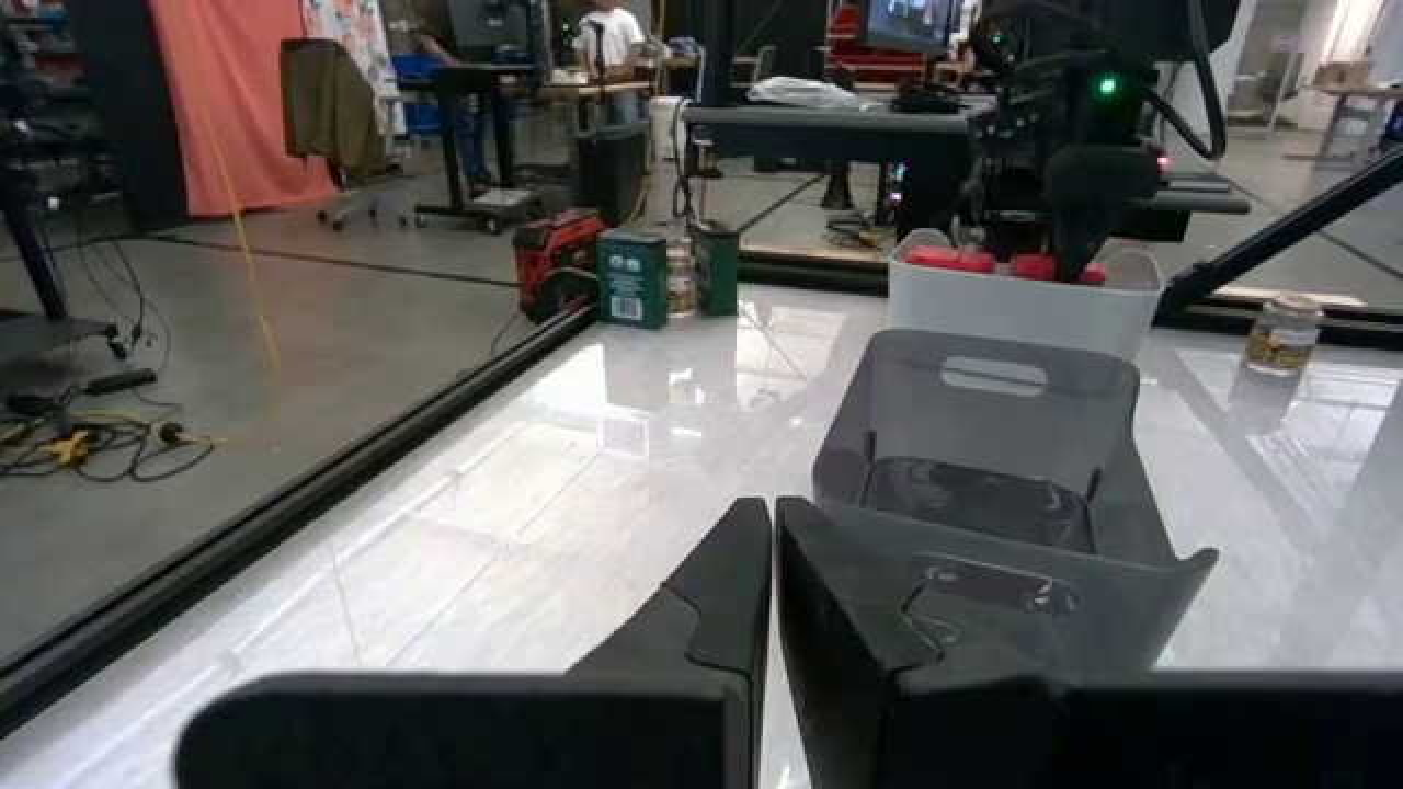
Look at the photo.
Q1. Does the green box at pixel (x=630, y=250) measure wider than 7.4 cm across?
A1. no

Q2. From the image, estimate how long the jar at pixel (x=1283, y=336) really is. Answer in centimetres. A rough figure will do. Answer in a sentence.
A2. The object referred to as the jar at pixel (x=1283, y=336) is roughly 6 cm long.

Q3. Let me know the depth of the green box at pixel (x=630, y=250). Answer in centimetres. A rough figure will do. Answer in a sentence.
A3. Seen from the camera, the green box at pixel (x=630, y=250) lies at a depth of 62 cm.

